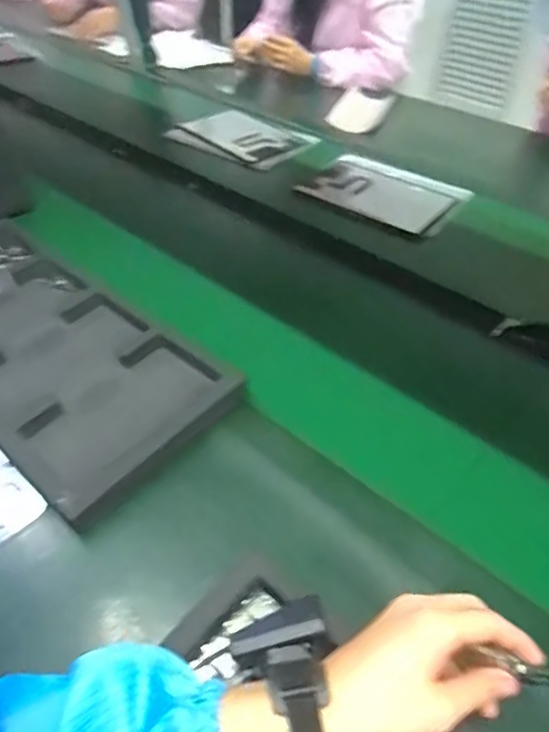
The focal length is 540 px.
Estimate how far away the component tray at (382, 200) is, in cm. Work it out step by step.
Edge pixels: (294, 187), (472, 196)
Real size ~ 32.3 cm
Size in pixels = sqrt((472 - 294)**2 + (196 - 187)**2) = 178 px
Distance = focal length * real size / size in pixels = 540 * 32.3 / 178 = 98.0 cm
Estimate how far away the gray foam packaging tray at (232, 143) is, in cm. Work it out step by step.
Edge pixels: (164, 133), (319, 141)
Real size ~ 33.7 cm
Size in pixels = sqrt((319 - 164)**2 + (141 - 133)**2) = 155 px
Distance = focal length * real size / size in pixels = 540 * 33.7 / 155 = 117.4 cm
